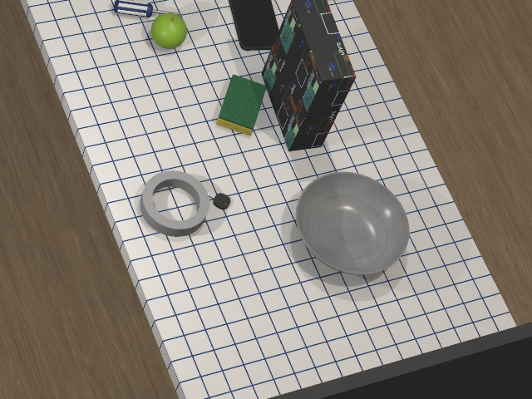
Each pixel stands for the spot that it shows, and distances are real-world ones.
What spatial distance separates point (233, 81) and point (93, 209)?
2.357 feet

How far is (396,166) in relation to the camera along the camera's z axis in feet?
8.929

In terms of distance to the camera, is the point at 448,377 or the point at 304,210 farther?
the point at 304,210

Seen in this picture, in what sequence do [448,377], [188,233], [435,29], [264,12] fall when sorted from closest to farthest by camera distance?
[448,377] → [188,233] → [264,12] → [435,29]

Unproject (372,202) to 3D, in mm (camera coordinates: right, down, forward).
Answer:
(173, 5, 2647)

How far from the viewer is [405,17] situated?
12.407ft

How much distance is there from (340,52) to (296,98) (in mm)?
117

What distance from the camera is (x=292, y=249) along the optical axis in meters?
2.589

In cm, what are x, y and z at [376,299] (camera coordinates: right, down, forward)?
(17.5, 15.8, 257.9)

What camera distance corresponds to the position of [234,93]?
2.688m

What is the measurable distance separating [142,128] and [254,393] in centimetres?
48.4

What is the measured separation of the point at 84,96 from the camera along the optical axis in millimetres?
2643

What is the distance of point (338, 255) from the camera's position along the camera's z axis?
259.9cm

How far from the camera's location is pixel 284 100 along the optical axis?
2.669 meters

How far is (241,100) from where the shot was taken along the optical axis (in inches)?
105.64

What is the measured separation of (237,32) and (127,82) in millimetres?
225

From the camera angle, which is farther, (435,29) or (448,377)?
(435,29)
